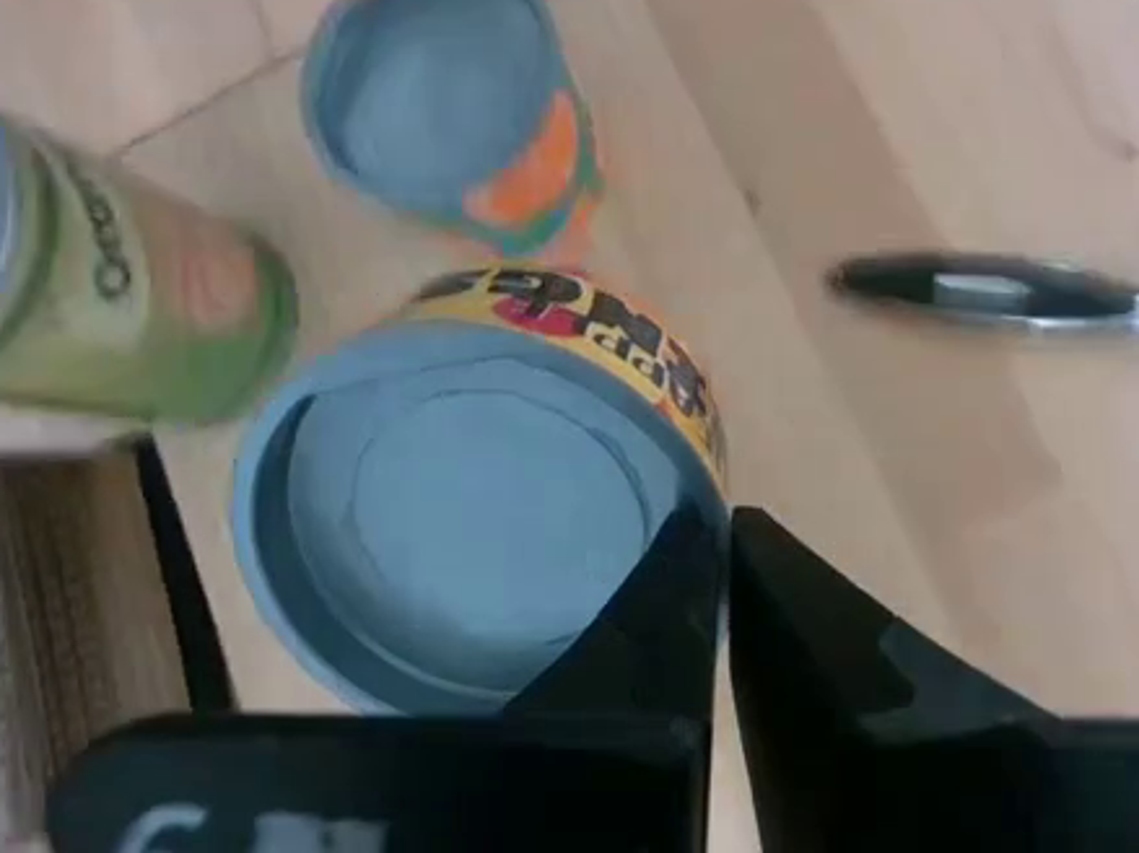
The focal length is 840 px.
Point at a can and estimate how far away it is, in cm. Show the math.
Position in the image: (447, 112)
Opposite edges: (325, 161), (563, 67)
Apparent size = sqrt((563 - 325)^2 + (161 - 67)^2) = 256 px
Actual size: about 6.2 cm
Depth = focal length * actual size / apparent size = 840 * 6.2 / 256 = 20.3 cm
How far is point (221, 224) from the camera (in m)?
0.240
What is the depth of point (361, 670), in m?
0.116
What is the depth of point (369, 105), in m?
0.206
